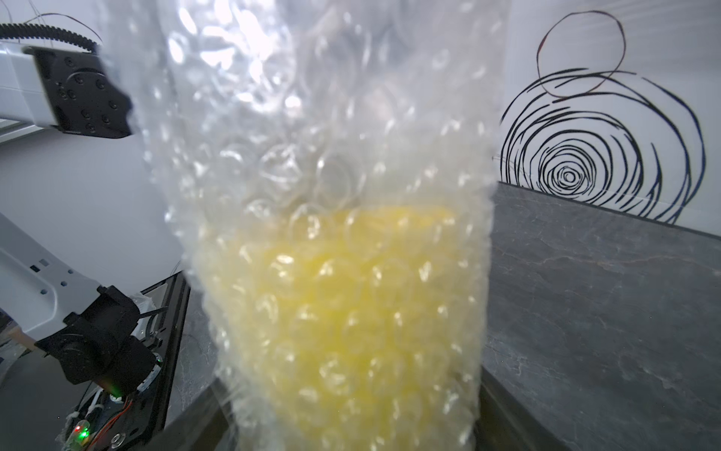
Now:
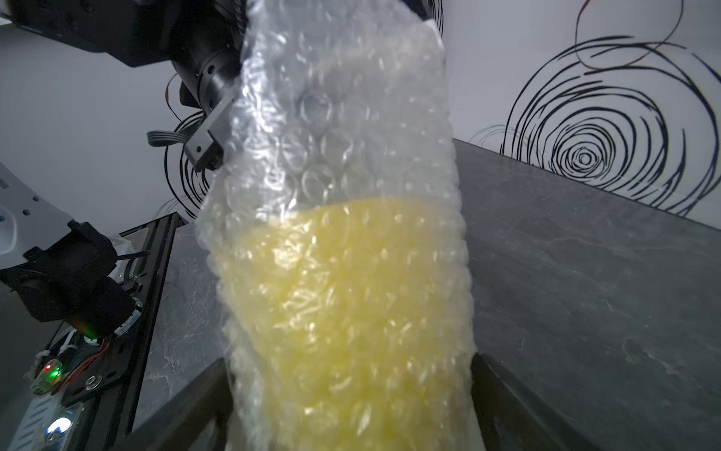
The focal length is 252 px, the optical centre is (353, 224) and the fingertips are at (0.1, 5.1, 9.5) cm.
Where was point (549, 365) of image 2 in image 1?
[547, 389]
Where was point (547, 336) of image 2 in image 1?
[543, 359]
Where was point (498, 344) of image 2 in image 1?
[496, 371]
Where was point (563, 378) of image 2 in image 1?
[561, 401]
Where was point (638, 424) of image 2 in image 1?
[638, 444]
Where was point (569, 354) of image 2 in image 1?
[566, 376]
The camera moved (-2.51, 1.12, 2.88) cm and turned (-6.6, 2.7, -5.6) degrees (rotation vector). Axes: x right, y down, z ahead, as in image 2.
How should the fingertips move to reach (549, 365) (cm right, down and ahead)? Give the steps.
Match in image 1: (547, 389)
Lens distortion: small
Corrected for the turn = (547, 389) rotated by (6.6, -2.7, 5.6) degrees = (503, 361)
Shift in x = 503 − 549 = -46 px
Pixels from centre = 503 − 353 = 150 px
Depth = (focal length × move right − pixels from centre × move ahead) / shift = (252 × (-2.51) − 150 × 2.88) / (-46) = (-632.52 − 432) / (-46) = -1064.52 / (-46) = 23.1 cm
Right of the camera ≈ 18.1 cm
Down from the camera ≈ 12.2 cm
Offset = (right, down, depth) − fingertips = (18.1, 12.2, 23.1) − (0.1, 5.1, 9.5) = (18.0, 7.1, 13.6) cm
Between the fingers? no
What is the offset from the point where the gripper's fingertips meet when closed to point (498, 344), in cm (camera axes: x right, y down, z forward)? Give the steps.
Match in image 1: (496, 371)
Lens distortion: small
Corrected for the turn = (496, 371) rotated by (6.6, -2.7, 5.6) degrees = (461, 343)
Shift in x = 461 − 498 = -37 px
Pixels from centre = 461 − 353 = 108 px
Depth = (focal length × move right − pixels from centre × move ahead) / shift = (252 × (-2.51) − 108 × 2.88) / (-37) = (-632.52 − 311.04) / (-37) = -943.56 / (-37) = 25.5 cm
Right of the camera ≈ 14.7 cm
Down from the camera ≈ 11.4 cm
Offset = (right, down, depth) − fingertips = (14.7, 11.4, 25.5) − (0.1, 5.1, 9.5) = (14.6, 6.3, 16.0) cm
Between the fingers? no
